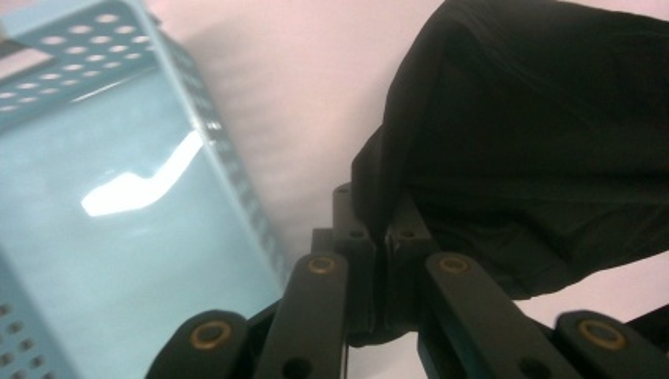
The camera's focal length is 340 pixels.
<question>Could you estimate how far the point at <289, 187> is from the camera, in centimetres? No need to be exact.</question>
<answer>27 cm.</answer>
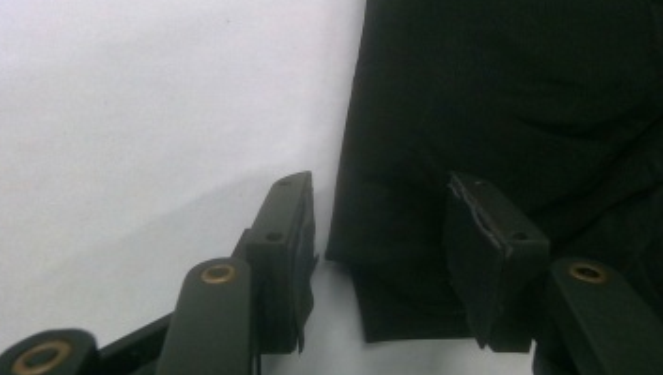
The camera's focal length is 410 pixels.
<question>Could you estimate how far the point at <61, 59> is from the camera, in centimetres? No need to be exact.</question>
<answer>12 cm.</answer>
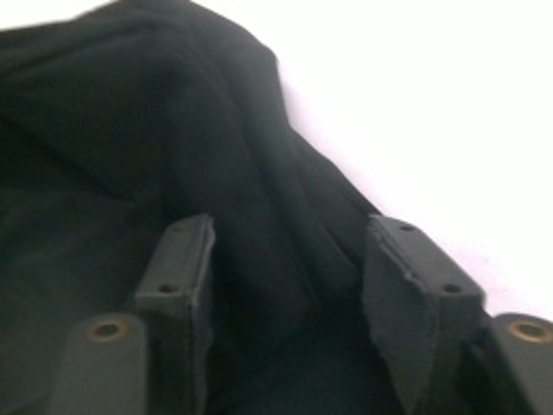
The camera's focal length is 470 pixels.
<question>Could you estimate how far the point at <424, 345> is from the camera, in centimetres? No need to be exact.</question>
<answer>8 cm.</answer>
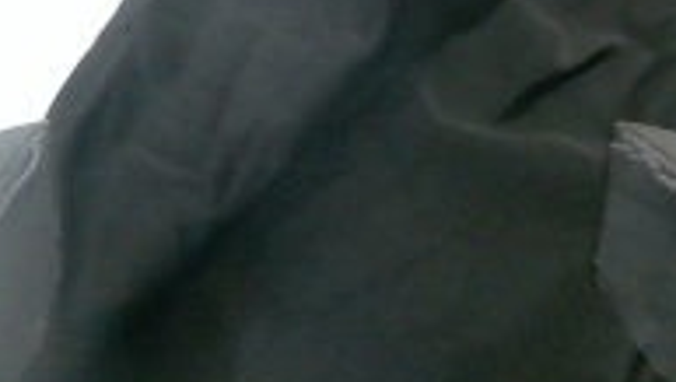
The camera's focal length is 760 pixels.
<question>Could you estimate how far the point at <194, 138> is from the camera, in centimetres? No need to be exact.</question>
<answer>17 cm.</answer>
